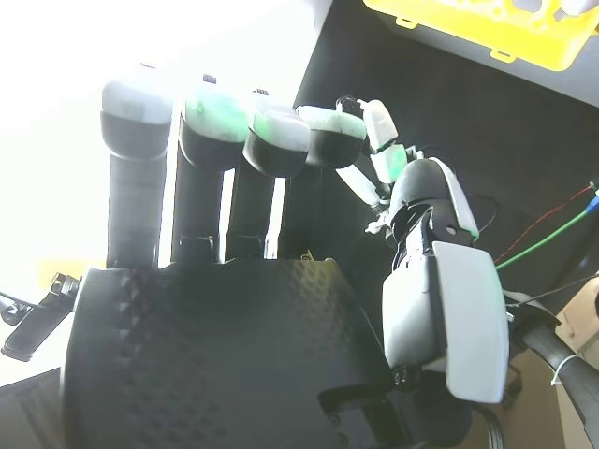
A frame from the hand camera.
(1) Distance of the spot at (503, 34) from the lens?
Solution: I'd say 346 mm.
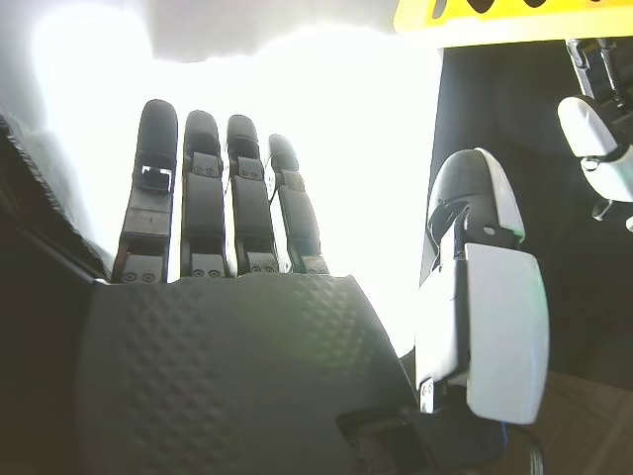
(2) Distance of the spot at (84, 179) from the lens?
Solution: I'd say 319 mm.
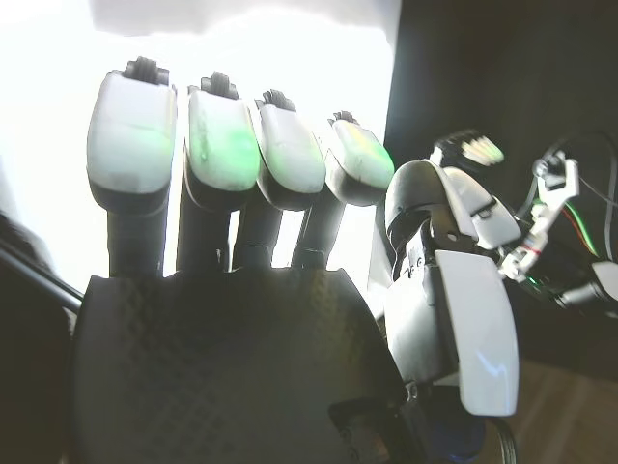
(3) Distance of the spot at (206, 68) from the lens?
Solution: I'd say 349 mm.
